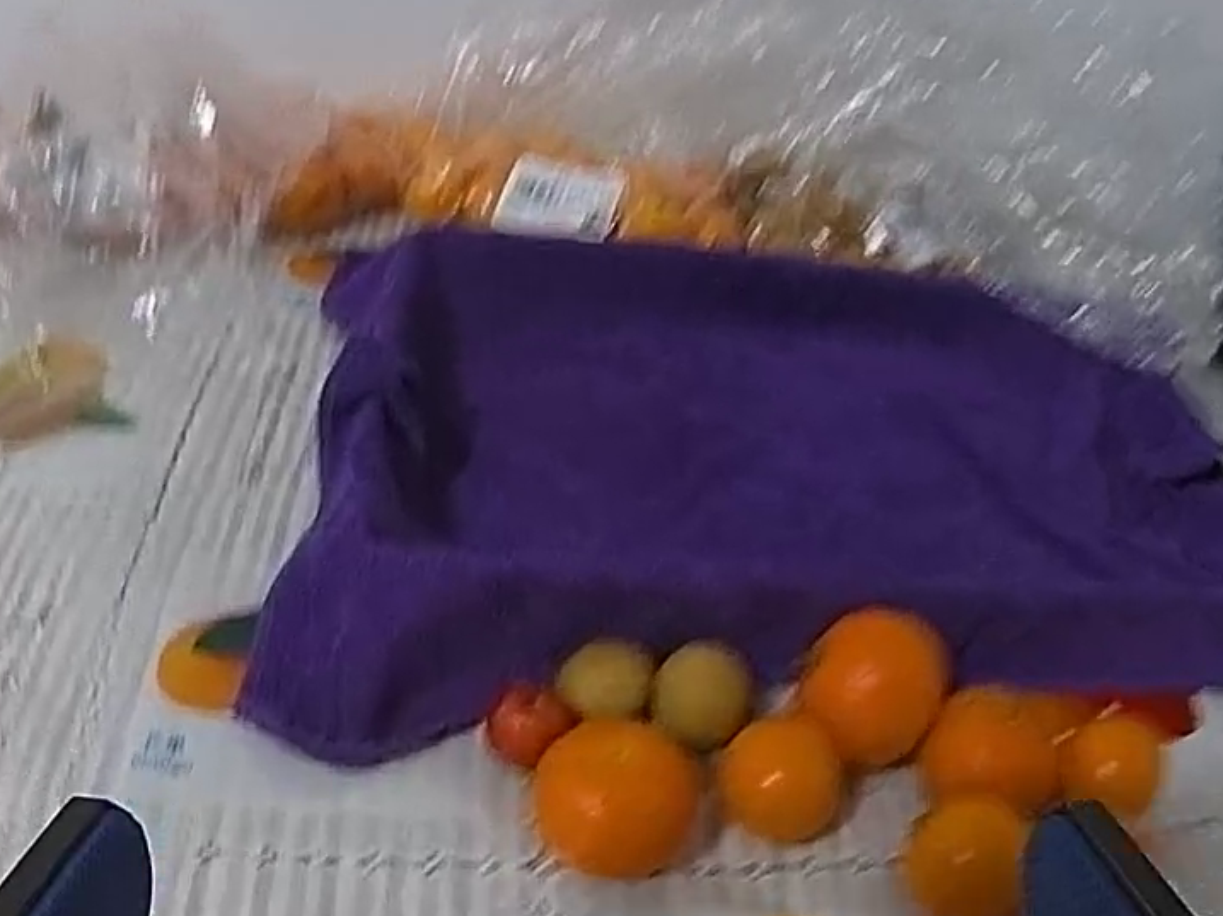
Estimate how far the purple towel at column 572, row 444 lies from the oval fruit at column 609, row 790 in the physical scene. Use a full sentence.
Answer: In the real scene, the oval fruit at column 609, row 790 and the purple towel at column 572, row 444 are separated by 164 mm, point to point.
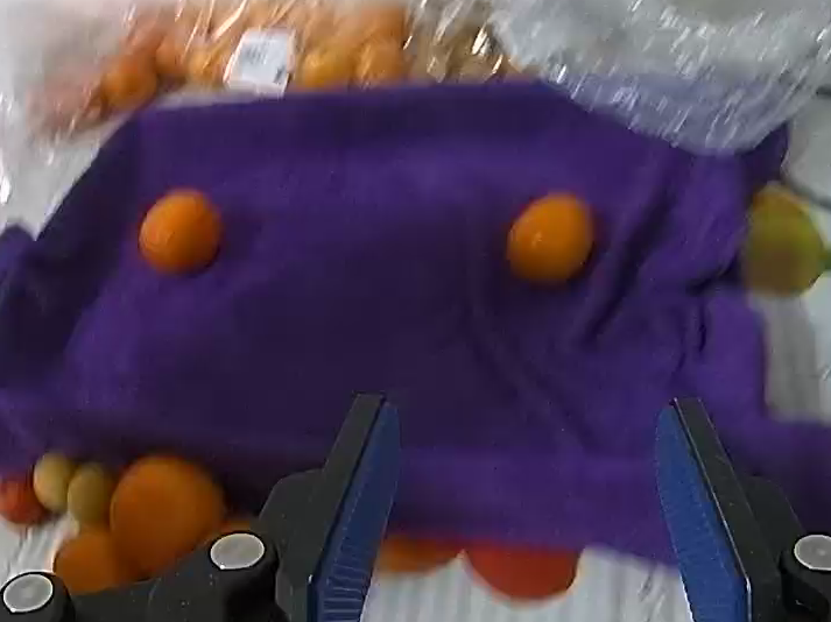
Estimate how far the round mandarin at column 553, row 235 lies from the purple towel at column 358, row 273 in the physical scene. Use a full sentence.
Answer: In the real scene, the purple towel at column 358, row 273 and the round mandarin at column 553, row 235 are separated by 92 mm, point to point.
